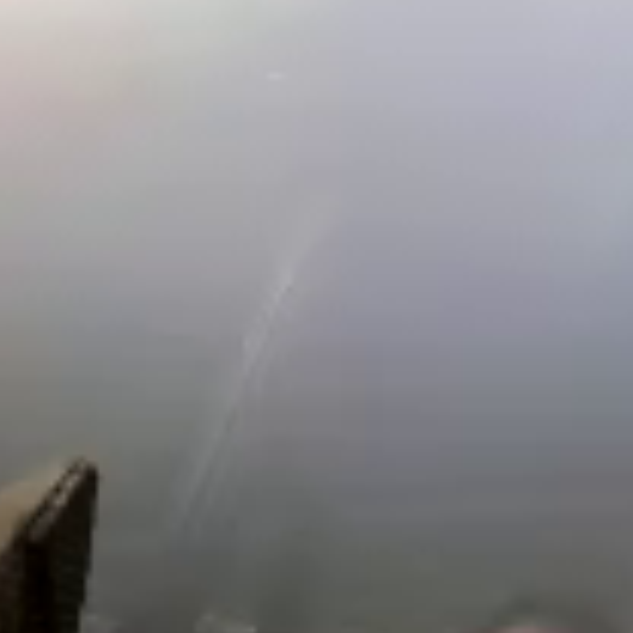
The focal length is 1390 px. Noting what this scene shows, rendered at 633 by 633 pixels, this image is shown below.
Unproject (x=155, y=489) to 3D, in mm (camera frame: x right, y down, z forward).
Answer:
(-42, 46, 367)

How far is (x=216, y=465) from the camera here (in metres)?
0.360

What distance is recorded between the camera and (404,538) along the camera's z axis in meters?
0.365

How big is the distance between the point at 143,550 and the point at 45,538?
238 mm

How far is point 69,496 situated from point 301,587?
0.760 ft

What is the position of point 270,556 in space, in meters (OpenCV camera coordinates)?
(-0.012, 0.065, 0.375)

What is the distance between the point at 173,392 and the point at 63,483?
0.631ft

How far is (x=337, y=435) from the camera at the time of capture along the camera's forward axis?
0.349 meters

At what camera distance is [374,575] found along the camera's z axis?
374 mm

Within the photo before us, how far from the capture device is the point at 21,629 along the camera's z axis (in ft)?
0.473

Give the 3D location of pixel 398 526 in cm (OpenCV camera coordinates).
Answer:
(2.1, 5.5, 36.3)

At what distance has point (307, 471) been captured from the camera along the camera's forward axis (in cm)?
35.7

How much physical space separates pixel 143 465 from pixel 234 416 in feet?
0.101

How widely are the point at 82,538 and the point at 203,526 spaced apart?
0.212m

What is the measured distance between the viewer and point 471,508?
35.6 cm

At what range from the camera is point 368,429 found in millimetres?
347

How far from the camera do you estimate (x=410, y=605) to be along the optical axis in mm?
378
